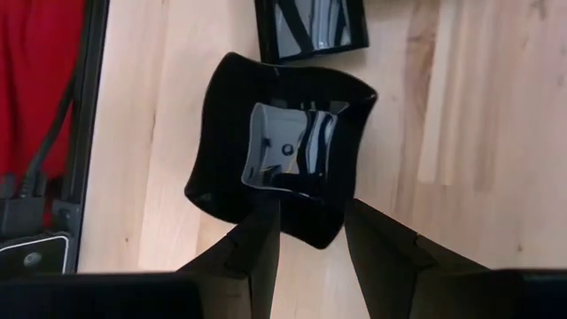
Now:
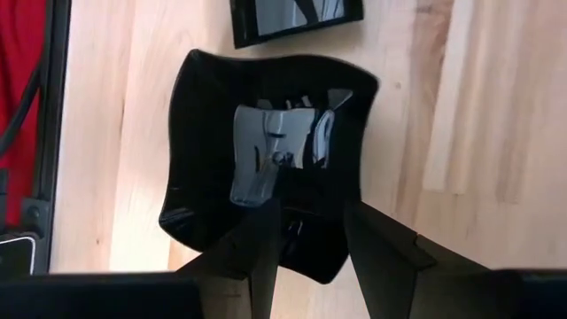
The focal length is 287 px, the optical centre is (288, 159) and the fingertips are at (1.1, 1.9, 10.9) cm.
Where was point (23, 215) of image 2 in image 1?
[55, 217]
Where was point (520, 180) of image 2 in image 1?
[492, 175]
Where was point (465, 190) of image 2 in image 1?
[452, 182]
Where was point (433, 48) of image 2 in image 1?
[422, 69]
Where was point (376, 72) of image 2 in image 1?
[375, 86]
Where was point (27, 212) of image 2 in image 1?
[58, 213]
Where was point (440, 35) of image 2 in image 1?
[427, 59]
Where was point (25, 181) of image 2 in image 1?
[56, 185]
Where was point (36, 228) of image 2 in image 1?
[67, 228]
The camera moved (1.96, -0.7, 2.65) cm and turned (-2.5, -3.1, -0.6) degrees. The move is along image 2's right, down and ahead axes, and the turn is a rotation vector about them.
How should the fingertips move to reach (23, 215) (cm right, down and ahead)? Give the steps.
In image 1: (55, 217)
Lens distortion: small
With the camera's turn undone = (55, 217) rotated by (2.5, 3.1, 0.6) degrees = (81, 200)
Parallax in x = 81 − 23 = 58 px
Pixels from centre = 81 − 288 = -207 px
Depth = (focal length × move right − pixels from centre × move ahead) / parallax = (287 × 1.96 − (-207) × 2.65) / 58 = (562.52 − (-548.55)) / 58 = 1111.07 / 58 = 19.2 cm
Right of the camera ≈ -18.0 cm
Down from the camera ≈ 3.8 cm
Offset = (right, down, depth) − fingertips = (-18.0, 3.8, 19.2) − (1.1, 1.9, 10.9) = (-19.1, 1.9, 8.3) cm
If I closed now, would that point be between the fingertips? no
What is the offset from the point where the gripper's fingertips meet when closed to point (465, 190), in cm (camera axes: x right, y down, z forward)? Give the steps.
In image 1: (452, 182)
Lens distortion: small
With the camera's turn undone = (452, 182) rotated by (2.5, 3.1, 0.6) degrees = (473, 172)
Parallax in y = 172 − 190 = -18 px
Pixels from centre = 172 − 159 = 13 px
Depth = (focal length × move down − pixels from centre × move ahead) / parallax = (287 × (-0.7) − 13 × 2.65) / (-18) = (-200.9 − 34.45) / (-18) = -235.35 / (-18) = 13.1 cm
Right of the camera = (x − centre x) × depth / focal length = (465 − 288) × 13.1 / 287 = 8.1 cm
Down from the camera = (y − centre y) × depth / focal length = (190 − 159) × 13.1 / 287 = 1.4 cm
Offset = (right, down, depth) − fingertips = (8.1, 1.4, 13.1) − (1.1, 1.9, 10.9) = (7.0, -0.5, 2.2) cm
If I closed now, would that point be between the fingertips? no
